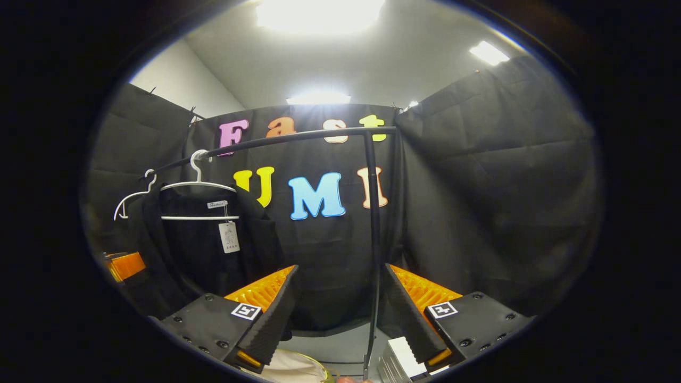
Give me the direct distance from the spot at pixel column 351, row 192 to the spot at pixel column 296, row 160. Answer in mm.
approximately 442 mm
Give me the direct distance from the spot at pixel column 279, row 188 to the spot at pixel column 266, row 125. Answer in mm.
approximately 607 mm
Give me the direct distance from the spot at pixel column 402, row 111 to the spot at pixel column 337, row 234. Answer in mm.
approximately 1285 mm
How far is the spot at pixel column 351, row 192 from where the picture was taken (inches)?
approximately 42.4 in
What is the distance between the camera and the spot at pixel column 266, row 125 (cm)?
approximately 114.0 cm
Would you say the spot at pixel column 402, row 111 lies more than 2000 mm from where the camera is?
no
